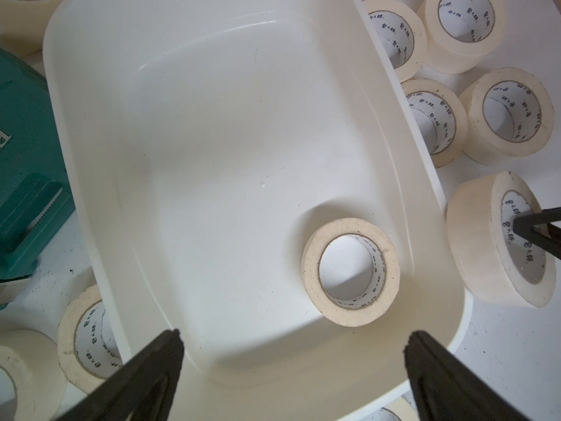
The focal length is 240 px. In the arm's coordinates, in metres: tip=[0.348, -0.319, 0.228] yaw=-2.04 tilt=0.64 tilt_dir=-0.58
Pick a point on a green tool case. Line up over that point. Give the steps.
Green tool case: pixel (17, 204)
Where the gripper would land: (282, 280)
Gap right in the picture: about -0.296 m
Gap up in the picture: about 0.084 m
Picture right, in the arm's axes = (cos(yaw), sin(yaw)) = (cos(-2.04), sin(-2.04)) = (-0.452, -0.892)
Picture up, in the arm's axes = (-sin(yaw), cos(yaw)) = (0.892, -0.452)
Move = gap right * picture right + gap up * picture up = -0.296 * (-0.452, -0.892) + 0.084 * (0.892, -0.452) = (0.209, 0.226) m
Target = tip + move = (0.348, -0.319) + (0.209, 0.226) = (0.557, -0.093) m
Distance to move = sqrt(0.209^2 + 0.226^2) = 0.308 m
Lined up already (within 0.02 m)? 0.308 >= 0.02, so no
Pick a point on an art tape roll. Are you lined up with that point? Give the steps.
Art tape roll: pixel (507, 269)
Where the gripper would land: (282, 280)
Gap right in the picture: about 0.182 m
Gap up in the picture: about 0.018 m
Picture right, in the arm's axes = (cos(yaw), sin(yaw)) = (cos(-2.04), sin(-2.04)) = (-0.452, -0.892)
Picture up, in the arm's axes = (-sin(yaw), cos(yaw)) = (0.892, -0.452)
Move = gap right * picture right + gap up * picture up = 0.182 * (-0.452, -0.892) + 0.018 * (0.892, -0.452) = (-0.066, -0.170) m
Target = tip + move = (0.348, -0.319) + (-0.066, -0.170) = (0.282, -0.489) m
Distance to move = sqrt((-0.066)^2 + (-0.170)^2) = 0.182 m
Lined up (within 0.02 m)? 0.182 >= 0.02, so no
